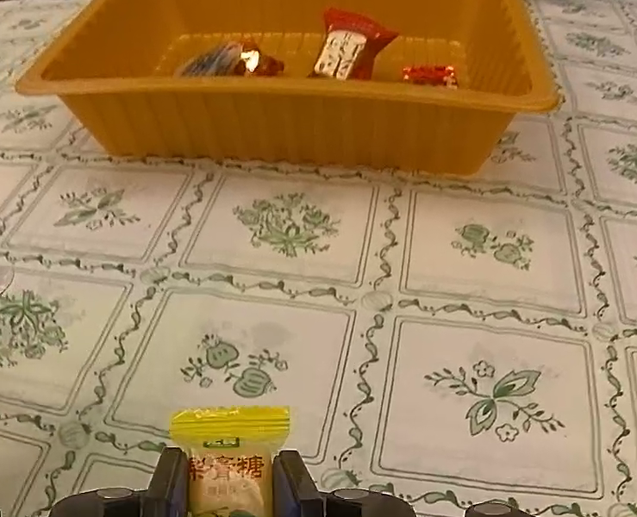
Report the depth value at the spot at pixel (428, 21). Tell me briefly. 44.4 centimeters.
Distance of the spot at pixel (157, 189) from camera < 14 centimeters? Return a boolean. false
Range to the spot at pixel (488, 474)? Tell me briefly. Roughly 21.1 centimeters from the viewpoint.
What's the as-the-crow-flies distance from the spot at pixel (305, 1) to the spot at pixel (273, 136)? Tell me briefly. 17.4 centimeters
